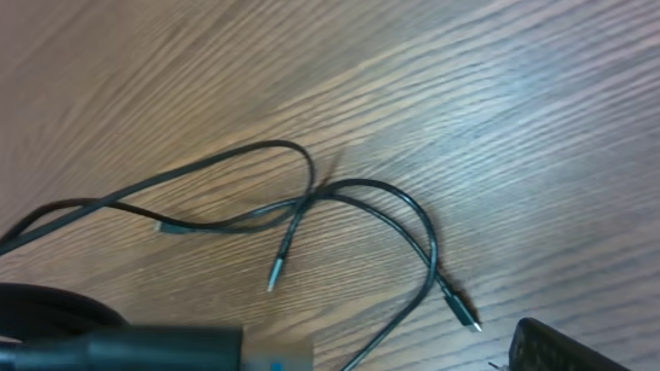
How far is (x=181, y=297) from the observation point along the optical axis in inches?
14.44

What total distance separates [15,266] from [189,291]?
0.295 metres

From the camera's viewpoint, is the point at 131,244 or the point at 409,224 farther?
the point at 131,244

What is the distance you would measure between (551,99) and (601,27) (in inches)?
1.85

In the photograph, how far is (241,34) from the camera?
337mm

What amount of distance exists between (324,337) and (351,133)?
6.30 inches

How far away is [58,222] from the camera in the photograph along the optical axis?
1.465 ft

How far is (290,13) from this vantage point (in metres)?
0.317

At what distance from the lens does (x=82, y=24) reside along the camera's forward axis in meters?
0.426

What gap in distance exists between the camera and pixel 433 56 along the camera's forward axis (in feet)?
0.888

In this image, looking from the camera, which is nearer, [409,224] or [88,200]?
[409,224]

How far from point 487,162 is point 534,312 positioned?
0.323 ft

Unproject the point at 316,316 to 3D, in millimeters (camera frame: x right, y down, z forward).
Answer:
(-11, 103, 309)

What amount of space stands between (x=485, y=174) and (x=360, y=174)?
0.282 ft

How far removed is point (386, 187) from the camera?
28.0 centimetres

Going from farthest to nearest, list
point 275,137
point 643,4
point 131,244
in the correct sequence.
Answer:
1. point 131,244
2. point 275,137
3. point 643,4

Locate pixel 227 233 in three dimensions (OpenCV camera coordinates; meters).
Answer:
(-0.090, 0.043, 0.344)

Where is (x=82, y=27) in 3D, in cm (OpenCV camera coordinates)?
(-27.2, -17.5, 42.6)

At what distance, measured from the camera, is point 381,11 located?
28.6cm

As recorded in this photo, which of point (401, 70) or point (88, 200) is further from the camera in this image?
point (88, 200)

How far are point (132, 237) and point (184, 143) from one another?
11.8 centimetres

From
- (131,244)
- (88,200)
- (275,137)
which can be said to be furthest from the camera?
(88,200)

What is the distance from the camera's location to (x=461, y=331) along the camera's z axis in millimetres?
263
